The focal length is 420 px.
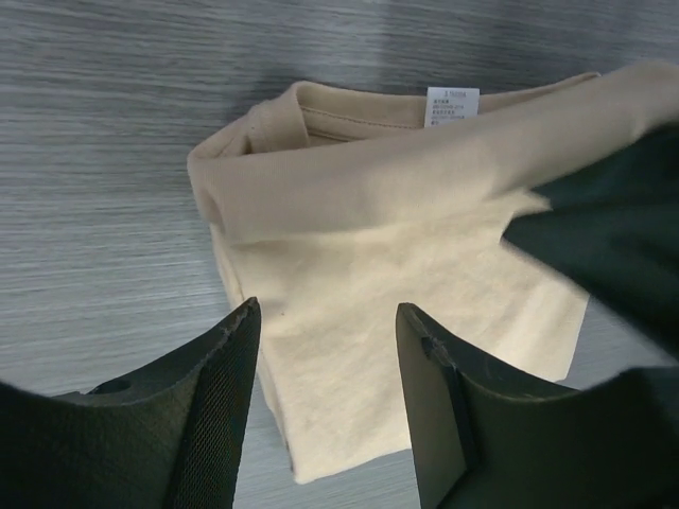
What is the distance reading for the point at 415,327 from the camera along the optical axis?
114 mm

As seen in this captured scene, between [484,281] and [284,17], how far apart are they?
16.5cm

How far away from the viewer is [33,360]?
195 mm

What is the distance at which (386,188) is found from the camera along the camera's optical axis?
0.150m

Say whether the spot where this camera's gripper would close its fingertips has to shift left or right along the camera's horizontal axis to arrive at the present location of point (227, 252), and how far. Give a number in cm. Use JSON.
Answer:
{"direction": "left", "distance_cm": 4.3}

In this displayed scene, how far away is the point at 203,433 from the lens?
3.15 inches

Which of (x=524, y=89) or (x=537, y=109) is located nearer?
(x=537, y=109)

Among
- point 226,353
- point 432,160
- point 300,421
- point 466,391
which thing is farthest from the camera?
point 300,421

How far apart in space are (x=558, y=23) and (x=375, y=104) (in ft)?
0.348

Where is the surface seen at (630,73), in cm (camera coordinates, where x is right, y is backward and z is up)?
(12.1, -17.1, 7.6)

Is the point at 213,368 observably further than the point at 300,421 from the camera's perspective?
No

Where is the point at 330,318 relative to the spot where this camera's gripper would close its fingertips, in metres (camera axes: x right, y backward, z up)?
(-0.002, -0.053, -0.012)

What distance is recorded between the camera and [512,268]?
0.777 feet

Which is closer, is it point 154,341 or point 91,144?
point 91,144

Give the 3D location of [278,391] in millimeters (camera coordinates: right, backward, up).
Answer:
(-30, -200, -65)

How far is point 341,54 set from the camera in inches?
7.14

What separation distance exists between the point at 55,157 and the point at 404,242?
15.5 centimetres

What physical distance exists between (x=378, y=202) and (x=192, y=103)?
0.089 metres

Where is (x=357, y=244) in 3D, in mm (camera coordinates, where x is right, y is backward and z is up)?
(8, -198, 6)

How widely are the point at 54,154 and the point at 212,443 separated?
5.50 inches

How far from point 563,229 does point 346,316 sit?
105mm

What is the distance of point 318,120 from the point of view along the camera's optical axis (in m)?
0.189

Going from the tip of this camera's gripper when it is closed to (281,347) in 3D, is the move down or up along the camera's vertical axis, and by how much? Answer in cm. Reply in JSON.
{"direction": "down", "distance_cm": 2.3}

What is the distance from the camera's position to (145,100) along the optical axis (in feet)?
0.541

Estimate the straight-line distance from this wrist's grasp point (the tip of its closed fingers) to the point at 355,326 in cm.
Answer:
6.6

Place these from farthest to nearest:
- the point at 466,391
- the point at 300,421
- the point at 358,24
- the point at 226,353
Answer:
the point at 300,421
the point at 358,24
the point at 226,353
the point at 466,391

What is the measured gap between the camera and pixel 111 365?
0.689ft
